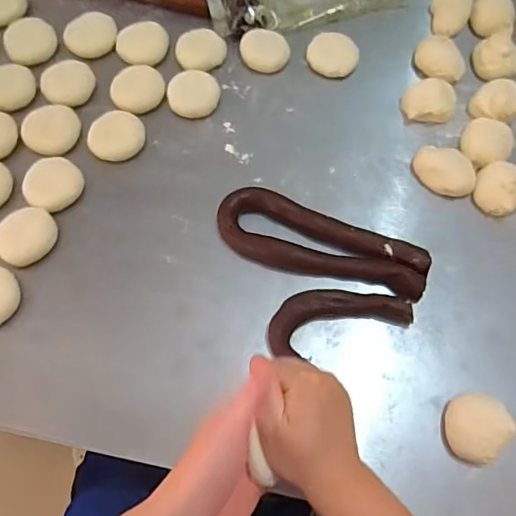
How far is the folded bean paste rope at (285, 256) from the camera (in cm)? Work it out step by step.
Edges: (218, 208), (424, 288)
True span ≈ 25.5 cm
Span in pixels = √((424 − 218)² + (288 − 208)²) = 221 px
Focal length ≈ 510 px
Depth = focal length × true span / span in pixels = 510 × 25.5 / 221 = 58.8 cm
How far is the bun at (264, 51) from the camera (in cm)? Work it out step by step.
Edges: (239, 51), (290, 51)
True span ≈ 7.0 cm
Span in pixels = 290 − 239 = 51 px
Depth = focal length × true span / span in pixels = 510 × 7.0 / 51 = 70.0 cm
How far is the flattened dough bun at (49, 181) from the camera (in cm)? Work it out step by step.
Edges: (22, 185), (84, 185)
True span ≈ 7.5 cm
Span in pixels = 84 − 22 = 62 px
Depth = focal length × true span / span in pixels = 510 × 7.5 / 62 = 61.7 cm
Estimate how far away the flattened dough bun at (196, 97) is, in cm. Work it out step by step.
Edges: (166, 94), (220, 94)
True span ≈ 7.1 cm
Span in pixels = 220 − 166 = 54 px
Depth = focal length × true span / span in pixels = 510 × 7.1 / 54 = 67.1 cm
